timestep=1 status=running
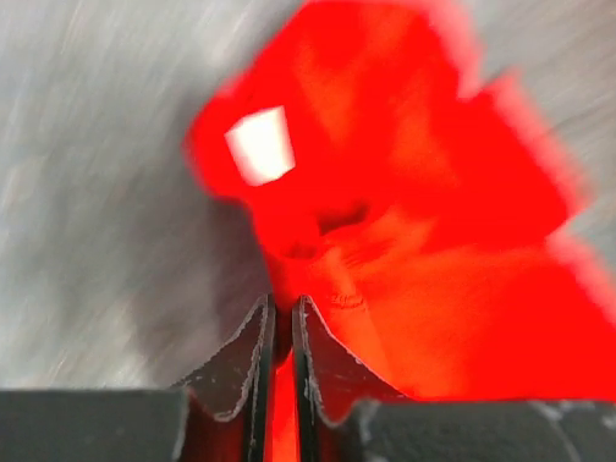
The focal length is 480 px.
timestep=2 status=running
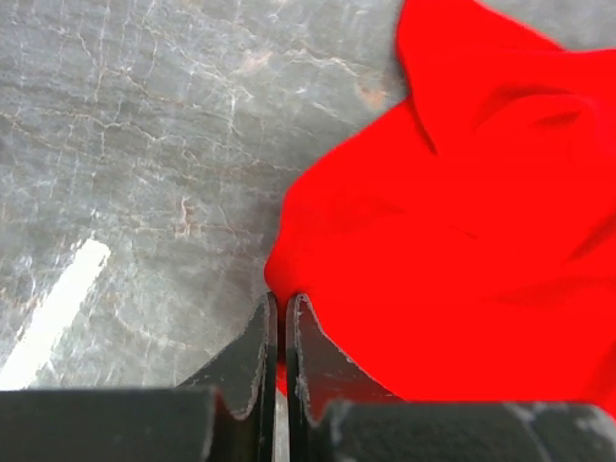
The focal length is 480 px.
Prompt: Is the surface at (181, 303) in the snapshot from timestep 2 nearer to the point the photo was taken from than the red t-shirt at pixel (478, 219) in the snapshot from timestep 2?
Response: Yep

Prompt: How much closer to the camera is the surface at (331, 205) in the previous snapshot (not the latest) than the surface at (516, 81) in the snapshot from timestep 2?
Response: 7.6cm

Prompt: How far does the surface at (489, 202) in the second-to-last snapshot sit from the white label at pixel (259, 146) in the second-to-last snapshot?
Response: 13.4cm

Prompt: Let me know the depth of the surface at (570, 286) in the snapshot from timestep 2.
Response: 32.3cm

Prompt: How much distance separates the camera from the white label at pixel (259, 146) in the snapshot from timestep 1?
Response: 22.8cm

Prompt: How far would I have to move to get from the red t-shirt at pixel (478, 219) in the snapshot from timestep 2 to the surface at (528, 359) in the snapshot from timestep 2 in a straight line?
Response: 9.9cm

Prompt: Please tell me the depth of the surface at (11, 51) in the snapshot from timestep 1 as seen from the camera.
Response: 18.1cm

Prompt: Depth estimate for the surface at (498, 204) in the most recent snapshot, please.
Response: 31.1cm

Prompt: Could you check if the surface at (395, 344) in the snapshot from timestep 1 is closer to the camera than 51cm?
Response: Yep

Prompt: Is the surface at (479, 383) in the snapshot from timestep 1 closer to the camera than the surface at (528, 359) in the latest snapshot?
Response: Yep

